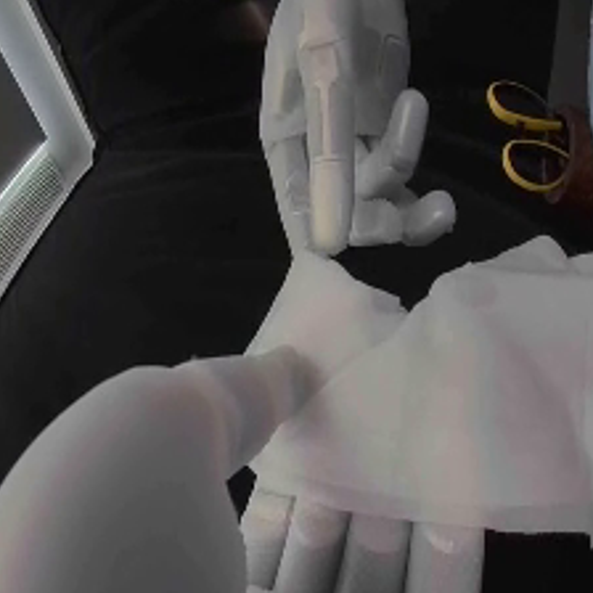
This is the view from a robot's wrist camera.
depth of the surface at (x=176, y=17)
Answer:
1119 millimetres.
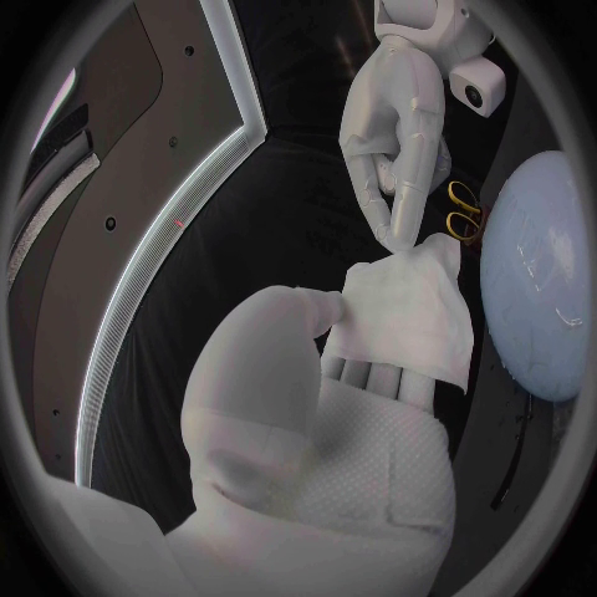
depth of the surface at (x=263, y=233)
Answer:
879 millimetres.
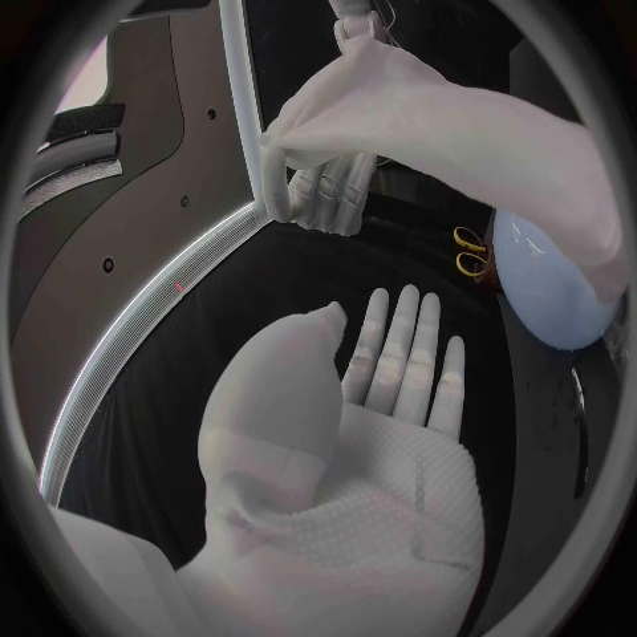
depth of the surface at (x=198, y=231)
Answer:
1034 millimetres.
